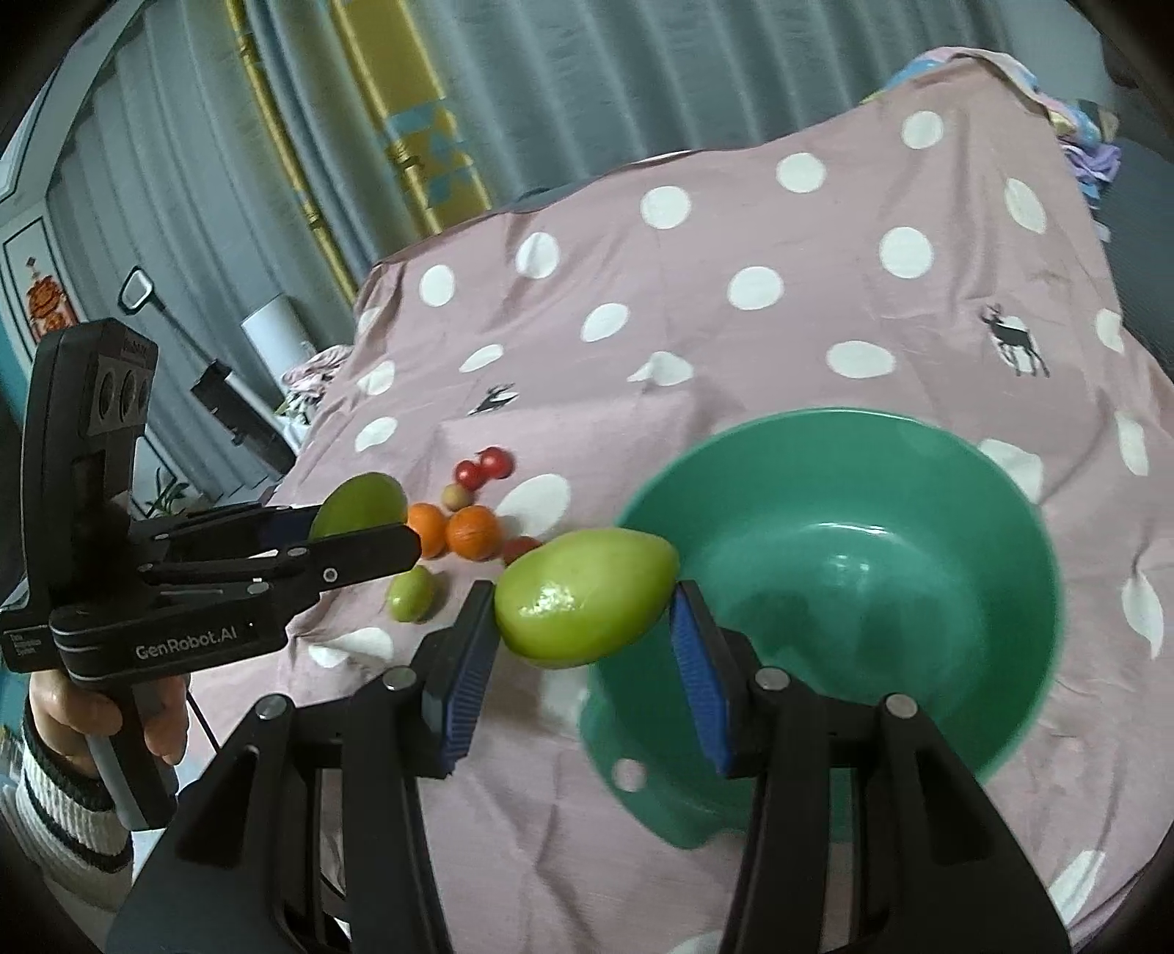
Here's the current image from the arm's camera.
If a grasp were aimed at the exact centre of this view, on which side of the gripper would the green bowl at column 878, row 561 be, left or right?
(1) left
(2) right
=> 2
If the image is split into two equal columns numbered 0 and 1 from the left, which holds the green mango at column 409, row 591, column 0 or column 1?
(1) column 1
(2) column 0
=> 2
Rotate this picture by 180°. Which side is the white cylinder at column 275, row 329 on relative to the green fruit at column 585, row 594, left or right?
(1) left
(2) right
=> 2
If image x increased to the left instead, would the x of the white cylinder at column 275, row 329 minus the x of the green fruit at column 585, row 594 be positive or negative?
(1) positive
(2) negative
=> 1
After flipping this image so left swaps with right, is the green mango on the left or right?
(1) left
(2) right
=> 2
